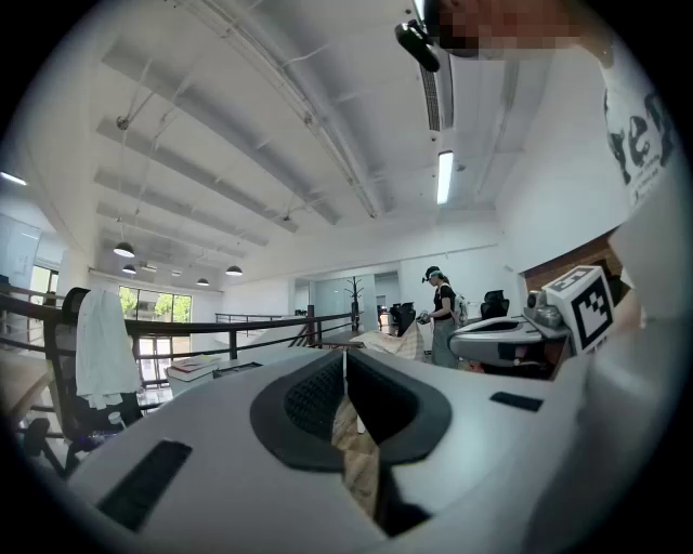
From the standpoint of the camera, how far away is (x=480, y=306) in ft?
7.54

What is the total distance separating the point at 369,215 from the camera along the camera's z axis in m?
4.15

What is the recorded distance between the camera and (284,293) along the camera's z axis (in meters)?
5.39

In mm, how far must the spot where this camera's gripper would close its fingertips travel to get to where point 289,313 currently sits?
5703

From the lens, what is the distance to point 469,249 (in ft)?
10.84

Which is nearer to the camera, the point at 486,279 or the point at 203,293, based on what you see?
the point at 486,279

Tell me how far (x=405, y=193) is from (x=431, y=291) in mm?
2409

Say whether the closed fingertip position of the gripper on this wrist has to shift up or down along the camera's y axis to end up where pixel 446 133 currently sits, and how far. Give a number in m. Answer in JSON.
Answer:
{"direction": "up", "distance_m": 2.213}

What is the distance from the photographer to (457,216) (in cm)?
351.7

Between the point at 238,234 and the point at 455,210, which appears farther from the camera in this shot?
the point at 238,234

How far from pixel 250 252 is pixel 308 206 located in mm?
4277

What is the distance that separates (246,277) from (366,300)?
16.270ft

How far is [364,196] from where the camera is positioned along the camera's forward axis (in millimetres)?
3420

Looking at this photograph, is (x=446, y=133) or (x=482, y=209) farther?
(x=482, y=209)

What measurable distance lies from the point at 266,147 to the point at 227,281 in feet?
21.36

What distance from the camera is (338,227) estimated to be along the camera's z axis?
492.9 centimetres

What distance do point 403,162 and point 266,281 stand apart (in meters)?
5.64

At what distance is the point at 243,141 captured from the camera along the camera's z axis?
6.439 ft

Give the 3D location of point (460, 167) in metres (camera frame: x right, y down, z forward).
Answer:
(1.779, -1.640, 1.947)

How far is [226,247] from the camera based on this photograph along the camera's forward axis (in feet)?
17.67

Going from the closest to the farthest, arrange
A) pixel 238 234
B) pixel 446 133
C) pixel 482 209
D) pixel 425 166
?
pixel 446 133, pixel 425 166, pixel 482 209, pixel 238 234

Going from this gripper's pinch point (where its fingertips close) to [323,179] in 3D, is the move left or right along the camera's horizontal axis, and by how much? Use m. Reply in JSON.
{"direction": "left", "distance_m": 0.482}

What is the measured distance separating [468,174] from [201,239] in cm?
774.8

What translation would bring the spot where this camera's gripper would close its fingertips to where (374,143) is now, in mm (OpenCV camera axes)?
(466, -2209, 2158)

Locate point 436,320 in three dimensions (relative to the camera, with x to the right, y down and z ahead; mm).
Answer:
(1216, 640, 1962)

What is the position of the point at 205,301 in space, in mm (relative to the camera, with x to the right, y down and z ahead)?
(-5811, 1182, 5488)

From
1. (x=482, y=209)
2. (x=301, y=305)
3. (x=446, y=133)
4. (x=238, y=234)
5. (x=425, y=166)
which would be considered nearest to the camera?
(x=446, y=133)
